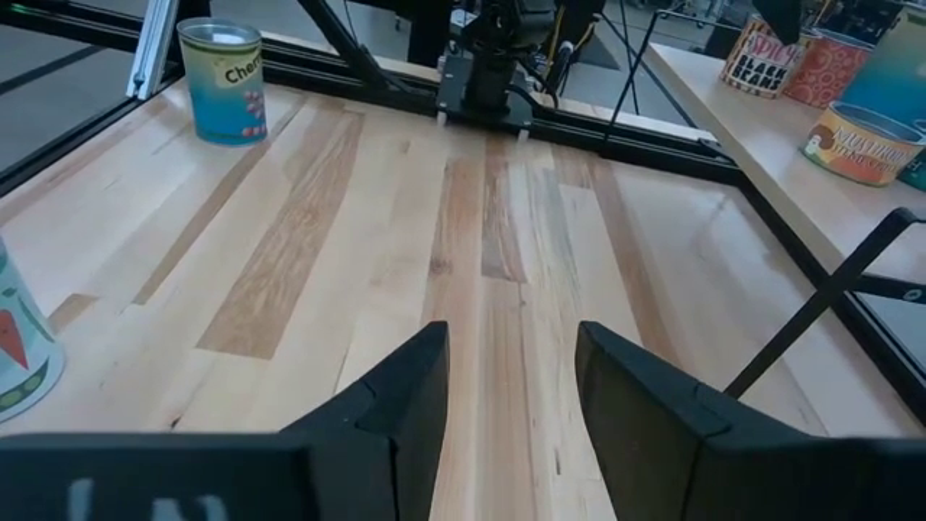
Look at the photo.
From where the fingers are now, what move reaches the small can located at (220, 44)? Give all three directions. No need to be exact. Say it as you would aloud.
twenty-three centimetres left; nine centimetres up; thirty-five centimetres forward
